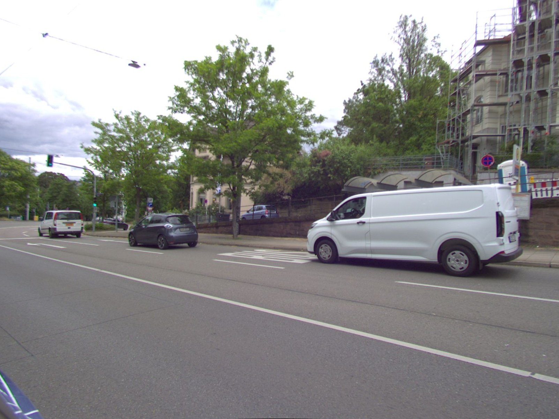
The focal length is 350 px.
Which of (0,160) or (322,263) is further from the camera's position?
(0,160)

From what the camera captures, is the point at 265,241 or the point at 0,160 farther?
the point at 0,160

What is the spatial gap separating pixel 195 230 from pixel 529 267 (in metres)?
11.7

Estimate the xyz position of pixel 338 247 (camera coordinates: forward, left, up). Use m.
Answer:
(9.62, -1.63, -1.01)

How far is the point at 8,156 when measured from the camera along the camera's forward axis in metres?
62.4

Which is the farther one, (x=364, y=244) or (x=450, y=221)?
(x=364, y=244)

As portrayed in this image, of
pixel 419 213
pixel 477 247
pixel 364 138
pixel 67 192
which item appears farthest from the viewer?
pixel 67 192

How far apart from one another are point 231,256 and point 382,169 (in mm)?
16240

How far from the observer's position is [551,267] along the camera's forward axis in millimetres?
8212

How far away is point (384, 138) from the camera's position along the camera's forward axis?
33173 millimetres

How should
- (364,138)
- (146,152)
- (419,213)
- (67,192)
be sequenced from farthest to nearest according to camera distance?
(67,192) → (364,138) → (146,152) → (419,213)

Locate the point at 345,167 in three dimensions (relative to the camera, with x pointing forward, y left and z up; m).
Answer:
(25.59, -4.86, 3.01)

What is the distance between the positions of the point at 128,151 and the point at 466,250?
2661 cm

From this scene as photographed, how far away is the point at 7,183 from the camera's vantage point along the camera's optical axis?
187ft

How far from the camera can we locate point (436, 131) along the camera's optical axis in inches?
1302

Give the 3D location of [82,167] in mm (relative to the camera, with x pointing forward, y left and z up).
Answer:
(35488, 20087, 4180)

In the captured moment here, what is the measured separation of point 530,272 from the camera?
7711 mm

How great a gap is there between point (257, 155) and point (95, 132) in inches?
570

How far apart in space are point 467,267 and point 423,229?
1179 millimetres

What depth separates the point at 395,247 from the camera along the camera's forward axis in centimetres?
848

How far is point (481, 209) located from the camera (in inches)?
288

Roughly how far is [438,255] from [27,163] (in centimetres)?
7307

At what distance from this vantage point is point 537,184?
19.2 m
